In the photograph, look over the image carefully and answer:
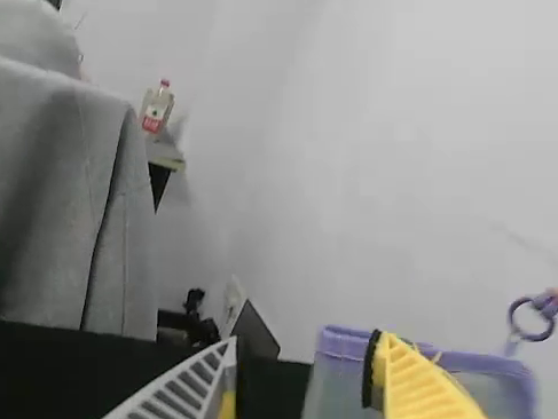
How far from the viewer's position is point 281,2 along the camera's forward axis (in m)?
1.730

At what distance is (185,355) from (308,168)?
3.309ft

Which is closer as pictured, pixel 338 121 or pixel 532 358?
pixel 532 358

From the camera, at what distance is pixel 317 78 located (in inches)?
62.72

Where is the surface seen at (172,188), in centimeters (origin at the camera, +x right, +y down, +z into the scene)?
(-37.4, -7.4, 182.1)

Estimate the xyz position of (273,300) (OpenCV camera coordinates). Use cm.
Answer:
(-1.7, 26.3, 150.2)

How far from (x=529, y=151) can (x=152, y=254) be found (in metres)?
0.638

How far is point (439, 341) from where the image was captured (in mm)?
948

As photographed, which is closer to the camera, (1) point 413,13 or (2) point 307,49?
(1) point 413,13

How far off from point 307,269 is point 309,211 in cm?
16.8

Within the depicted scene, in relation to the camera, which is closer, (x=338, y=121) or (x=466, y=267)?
(x=466, y=267)

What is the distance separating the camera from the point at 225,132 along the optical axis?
1.812 metres

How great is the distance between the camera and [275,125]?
177.9cm

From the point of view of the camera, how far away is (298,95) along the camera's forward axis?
1685mm

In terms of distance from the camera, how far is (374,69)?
1347 millimetres

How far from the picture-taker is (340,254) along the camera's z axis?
1.270 m

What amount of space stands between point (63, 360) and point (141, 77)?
1457 millimetres

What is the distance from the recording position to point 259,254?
1647 millimetres

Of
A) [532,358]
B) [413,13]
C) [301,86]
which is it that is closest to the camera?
[532,358]

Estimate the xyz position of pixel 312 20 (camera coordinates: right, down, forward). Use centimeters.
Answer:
(11.0, -62.8, 172.9)

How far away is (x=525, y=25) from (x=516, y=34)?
0.069 feet

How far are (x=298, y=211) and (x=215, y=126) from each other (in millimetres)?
502

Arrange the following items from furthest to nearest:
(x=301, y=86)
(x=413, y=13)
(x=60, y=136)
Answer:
(x=301, y=86)
(x=413, y=13)
(x=60, y=136)
